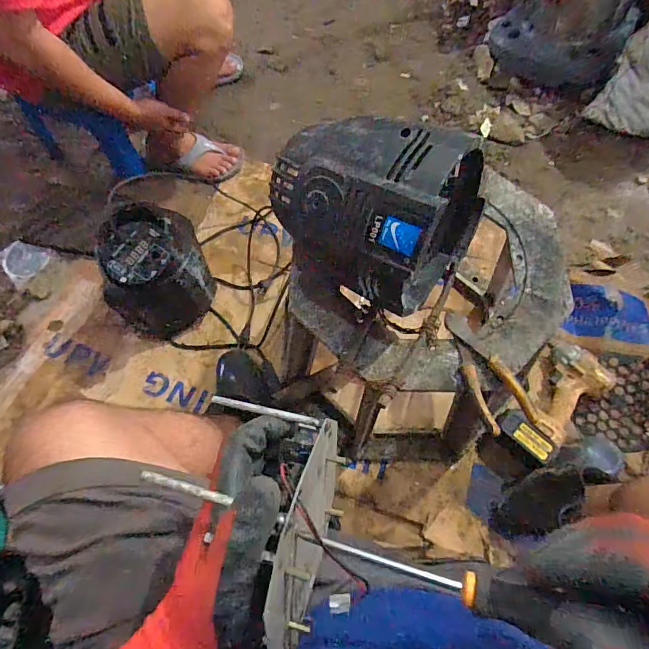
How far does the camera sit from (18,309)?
1.000 metres

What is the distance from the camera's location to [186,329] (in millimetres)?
961

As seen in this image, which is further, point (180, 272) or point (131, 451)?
point (180, 272)

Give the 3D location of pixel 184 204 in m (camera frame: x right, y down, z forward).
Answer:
(-0.359, -0.307, 1.088)

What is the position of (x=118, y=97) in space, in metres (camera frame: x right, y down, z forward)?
(-0.420, -0.464, 0.867)

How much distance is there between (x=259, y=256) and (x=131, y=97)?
0.413 metres

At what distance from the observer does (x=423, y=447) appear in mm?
841

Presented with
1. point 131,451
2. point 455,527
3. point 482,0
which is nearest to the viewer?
point 131,451

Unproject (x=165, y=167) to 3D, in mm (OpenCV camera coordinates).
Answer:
(-404, -399, 1076)

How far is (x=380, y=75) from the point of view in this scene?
4.231 ft

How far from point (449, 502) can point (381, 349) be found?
0.402 meters

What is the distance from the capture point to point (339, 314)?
0.591 meters

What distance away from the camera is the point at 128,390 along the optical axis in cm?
85.5

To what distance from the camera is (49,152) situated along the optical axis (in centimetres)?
110.8

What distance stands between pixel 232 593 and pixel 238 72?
1357mm

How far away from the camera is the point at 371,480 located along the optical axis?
32.73 inches

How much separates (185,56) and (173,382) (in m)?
0.658

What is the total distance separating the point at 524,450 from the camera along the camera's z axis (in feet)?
2.542

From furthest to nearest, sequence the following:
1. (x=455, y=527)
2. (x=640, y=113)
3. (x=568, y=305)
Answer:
(x=640, y=113)
(x=455, y=527)
(x=568, y=305)

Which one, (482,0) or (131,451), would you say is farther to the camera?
(482,0)

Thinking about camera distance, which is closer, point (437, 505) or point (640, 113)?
point (437, 505)

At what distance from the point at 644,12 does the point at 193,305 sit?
4.360 feet

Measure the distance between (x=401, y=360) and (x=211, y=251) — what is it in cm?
66.7
